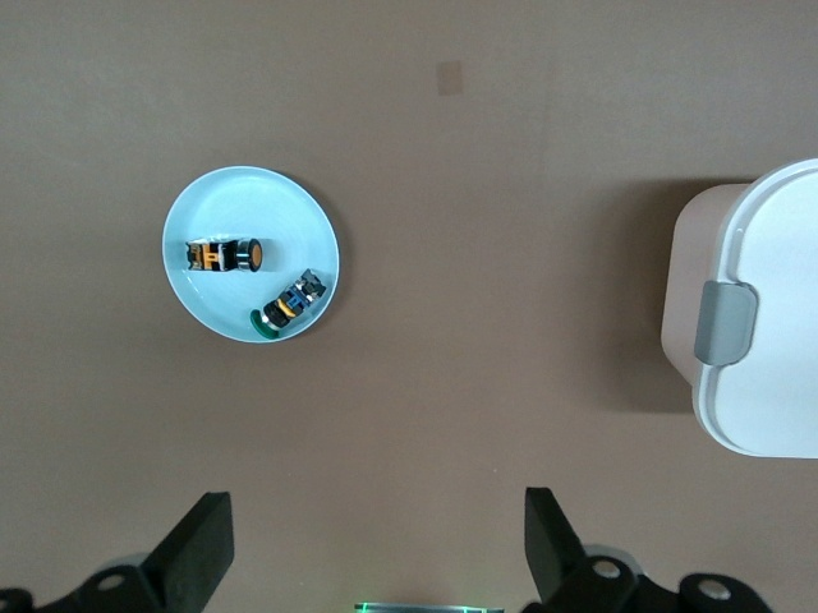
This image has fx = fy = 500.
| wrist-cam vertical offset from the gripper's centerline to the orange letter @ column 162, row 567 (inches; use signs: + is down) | no orange letter visible |
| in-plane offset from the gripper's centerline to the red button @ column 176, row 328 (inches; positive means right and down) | no red button visible |
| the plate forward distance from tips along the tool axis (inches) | 15.1 |
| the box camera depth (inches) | 14.5 |
